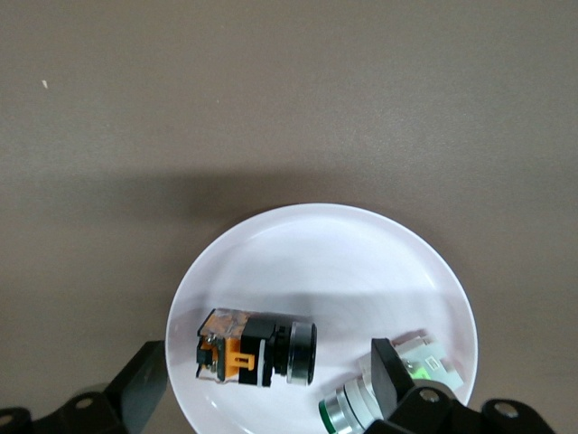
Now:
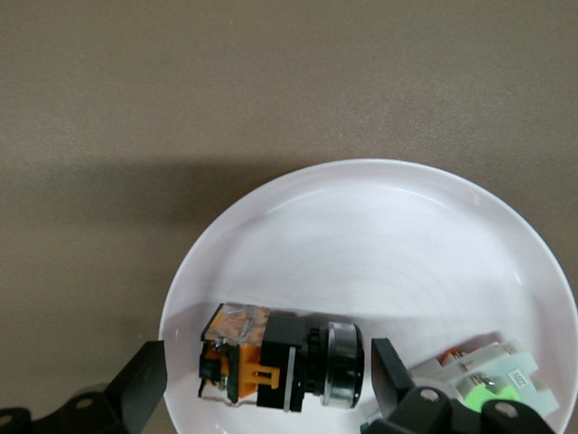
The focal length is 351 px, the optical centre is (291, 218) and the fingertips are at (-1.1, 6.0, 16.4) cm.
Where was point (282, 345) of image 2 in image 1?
[256, 338]
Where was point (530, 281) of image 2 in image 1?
[444, 292]
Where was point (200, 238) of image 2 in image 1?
[198, 258]
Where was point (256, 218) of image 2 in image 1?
[241, 244]
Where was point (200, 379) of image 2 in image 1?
[197, 364]
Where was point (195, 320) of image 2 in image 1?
[193, 320]
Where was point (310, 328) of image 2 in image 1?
[278, 326]
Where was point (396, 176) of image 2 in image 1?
[346, 215]
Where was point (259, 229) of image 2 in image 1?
[243, 251]
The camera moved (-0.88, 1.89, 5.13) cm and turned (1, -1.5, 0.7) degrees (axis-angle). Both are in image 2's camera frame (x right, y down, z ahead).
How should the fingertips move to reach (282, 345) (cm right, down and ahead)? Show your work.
Same point in image 1: (256, 338)
Lens distortion: small, but the parallax is too slight for a reliable depth
Estimated depth ≈ 13.7 cm
Right of the camera = (x - centre x) * depth / focal length = (282 - 291) * 13.7 / 351 = -0.4 cm
Down from the camera = (y - centre y) * depth / focal length = (345 - 218) * 13.7 / 351 = 5.0 cm
From the fingertips = (right, down, depth) - fingertips = (-0.4, 5.0, 13.7) - (-1.1, 6.0, 16.4) = (0.7, -1.0, -2.7) cm
Between the fingers? maybe
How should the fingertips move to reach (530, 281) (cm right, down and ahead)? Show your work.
Same point in image 1: (444, 292)
Lens distortion: small
Corrected for the turn = (444, 292) rotated by (-1, 1.5, -0.7) degrees = (457, 297)
Shift in x = 457 - 530 = -73 px
Pixels from centre = 457 - 291 = 166 px
Depth = (focal length * move right - pixels from centre * move ahead) / shift = (351 * (-0.88) - 166 * 5.13) / (-73) = (-308.88 - 851.58) / (-73) = -1160.46 / (-73) = 15.9 cm
Right of the camera ≈ 11.0 cm
Down from the camera ≈ 2.9 cm
From the fingertips = (right, down, depth) - fingertips = (11.0, 2.9, 15.9) - (-1.1, 6.0, 16.4) = (12.1, -3.1, -0.5) cm
Between the fingers? no
